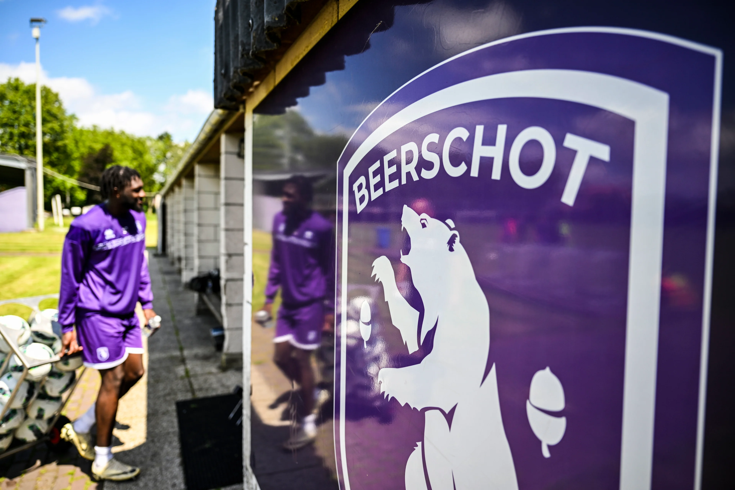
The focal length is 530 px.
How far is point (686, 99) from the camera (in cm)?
97.5
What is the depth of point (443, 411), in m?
1.359
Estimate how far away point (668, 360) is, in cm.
99.8
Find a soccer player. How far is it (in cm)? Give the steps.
Pixel: (105, 308)
Endpoints: (98, 478), (116, 165)
Size in pixels = sqrt((116 - 98)^2 + (478 - 165)^2) = 314 px
Actual size: about 176.3 cm
Depth = focal length * actual size / size in pixels = 530 * 176.3 / 314 = 297.6 cm
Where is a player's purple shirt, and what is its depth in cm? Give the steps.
Pixel: (104, 265)
Endpoints: (69, 330), (123, 212)
Size in pixels = sqrt((123 - 69)^2 + (330 - 212)^2) = 130 px
Actual size: about 71.4 cm
Depth = focal length * actual size / size in pixels = 530 * 71.4 / 130 = 291.1 cm
